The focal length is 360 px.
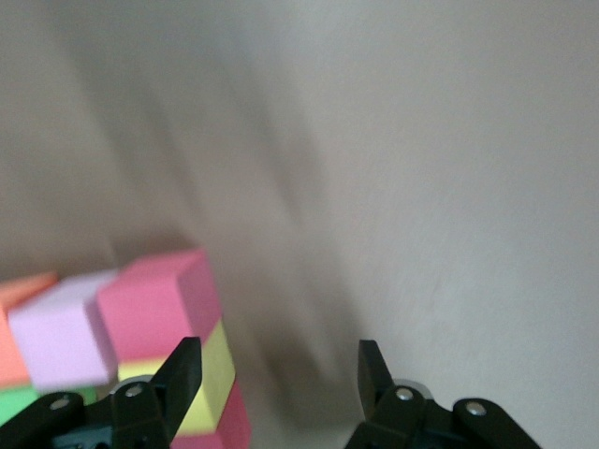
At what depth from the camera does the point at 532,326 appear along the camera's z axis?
0.291 m

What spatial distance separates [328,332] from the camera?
306 millimetres

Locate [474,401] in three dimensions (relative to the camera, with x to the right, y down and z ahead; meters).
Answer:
(0.051, 0.051, 0.106)

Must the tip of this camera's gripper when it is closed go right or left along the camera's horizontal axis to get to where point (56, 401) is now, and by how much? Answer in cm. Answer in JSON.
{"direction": "left", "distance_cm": 5.9}

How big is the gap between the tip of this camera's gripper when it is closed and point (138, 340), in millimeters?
141

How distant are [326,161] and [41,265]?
0.261 meters

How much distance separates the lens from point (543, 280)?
0.281 m

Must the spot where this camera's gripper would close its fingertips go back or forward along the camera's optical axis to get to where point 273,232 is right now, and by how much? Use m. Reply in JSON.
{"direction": "forward", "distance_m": 0.124}

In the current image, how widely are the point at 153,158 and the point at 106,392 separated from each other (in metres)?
0.223

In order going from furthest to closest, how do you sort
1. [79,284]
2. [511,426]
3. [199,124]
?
[79,284]
[199,124]
[511,426]

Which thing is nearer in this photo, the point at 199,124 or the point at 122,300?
the point at 122,300

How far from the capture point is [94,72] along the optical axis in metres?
0.270

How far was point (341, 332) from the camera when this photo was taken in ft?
1.000

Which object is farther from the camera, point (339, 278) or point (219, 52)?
point (339, 278)

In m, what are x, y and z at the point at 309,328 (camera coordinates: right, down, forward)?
(0.006, 0.085, 0.306)

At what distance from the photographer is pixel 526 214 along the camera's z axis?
27.0 cm

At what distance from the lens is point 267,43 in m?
0.256

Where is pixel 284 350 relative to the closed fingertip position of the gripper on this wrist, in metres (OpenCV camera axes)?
(-0.005, 0.043, 0.149)

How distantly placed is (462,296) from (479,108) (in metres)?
0.144

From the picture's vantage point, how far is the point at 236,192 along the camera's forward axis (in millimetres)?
283

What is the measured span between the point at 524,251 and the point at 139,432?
28.5 centimetres

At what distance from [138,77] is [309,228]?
0.172 m

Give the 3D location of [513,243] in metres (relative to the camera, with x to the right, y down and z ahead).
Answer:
(0.162, 0.012, 0.276)

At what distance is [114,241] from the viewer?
0.990 ft

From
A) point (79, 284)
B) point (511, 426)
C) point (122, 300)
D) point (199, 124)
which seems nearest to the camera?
point (511, 426)

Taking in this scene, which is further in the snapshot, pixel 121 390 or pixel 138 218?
pixel 138 218

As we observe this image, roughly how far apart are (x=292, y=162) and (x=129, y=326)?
0.166 m
